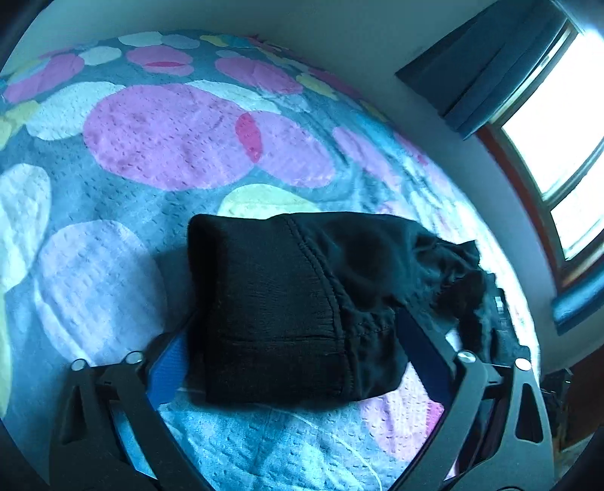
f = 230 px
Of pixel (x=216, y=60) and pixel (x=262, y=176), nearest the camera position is pixel (x=262, y=176).
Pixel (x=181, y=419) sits 7.1 centimetres from the camera.
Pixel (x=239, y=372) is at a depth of 8.4 centimetres.
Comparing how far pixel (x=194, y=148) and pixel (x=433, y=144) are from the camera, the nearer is pixel (x=194, y=148).
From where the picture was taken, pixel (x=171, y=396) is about 6.5 centimetres away.
